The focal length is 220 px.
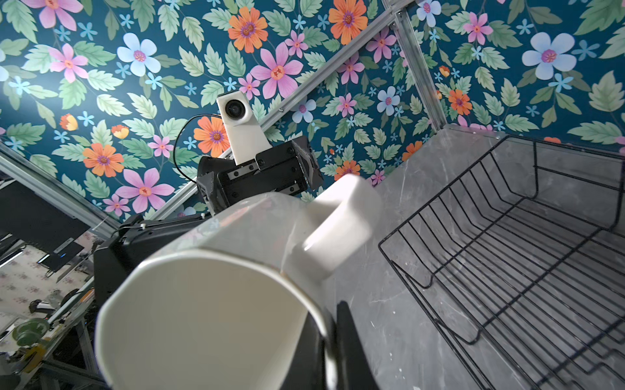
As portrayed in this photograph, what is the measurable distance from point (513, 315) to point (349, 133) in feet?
1.92

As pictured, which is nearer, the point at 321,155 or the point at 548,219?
the point at 548,219

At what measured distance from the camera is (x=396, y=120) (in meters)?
0.77

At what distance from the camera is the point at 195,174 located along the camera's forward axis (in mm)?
690

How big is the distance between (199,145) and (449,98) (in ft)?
2.57

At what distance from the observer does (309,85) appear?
0.64 metres

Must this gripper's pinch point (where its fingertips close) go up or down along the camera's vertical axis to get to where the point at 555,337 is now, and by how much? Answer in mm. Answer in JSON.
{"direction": "down", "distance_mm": 139}

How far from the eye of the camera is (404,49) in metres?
0.68

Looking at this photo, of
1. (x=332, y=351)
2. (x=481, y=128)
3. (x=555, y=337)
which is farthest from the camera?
(x=481, y=128)

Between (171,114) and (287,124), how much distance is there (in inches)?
12.91

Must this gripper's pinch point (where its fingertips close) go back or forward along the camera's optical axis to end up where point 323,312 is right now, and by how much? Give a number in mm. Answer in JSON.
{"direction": "back", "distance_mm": 25}

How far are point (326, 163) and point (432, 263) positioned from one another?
44.1 centimetres

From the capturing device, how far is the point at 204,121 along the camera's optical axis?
0.64 m

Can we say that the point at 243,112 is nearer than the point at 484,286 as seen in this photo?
Yes

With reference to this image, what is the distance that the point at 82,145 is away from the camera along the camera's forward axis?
1.977 ft

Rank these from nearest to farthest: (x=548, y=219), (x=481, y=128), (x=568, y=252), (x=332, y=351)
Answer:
(x=332, y=351), (x=568, y=252), (x=548, y=219), (x=481, y=128)

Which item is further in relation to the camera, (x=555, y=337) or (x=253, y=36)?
(x=253, y=36)

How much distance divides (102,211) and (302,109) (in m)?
0.68

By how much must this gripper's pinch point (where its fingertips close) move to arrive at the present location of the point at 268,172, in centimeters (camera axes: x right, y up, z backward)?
(-6.9, 7.1, -18.5)

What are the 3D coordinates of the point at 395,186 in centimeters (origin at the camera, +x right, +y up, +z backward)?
(23.9, 1.0, -71.5)

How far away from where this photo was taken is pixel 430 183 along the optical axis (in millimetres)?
634

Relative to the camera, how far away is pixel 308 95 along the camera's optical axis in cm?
68.5

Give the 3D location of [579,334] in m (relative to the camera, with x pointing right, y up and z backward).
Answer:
(0.339, -0.180, -0.288)

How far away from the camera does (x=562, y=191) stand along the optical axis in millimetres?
412

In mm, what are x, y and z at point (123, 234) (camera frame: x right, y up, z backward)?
(-325, -68, -355)

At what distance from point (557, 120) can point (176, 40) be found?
90.7 centimetres

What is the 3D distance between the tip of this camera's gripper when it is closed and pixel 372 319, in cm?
44.2
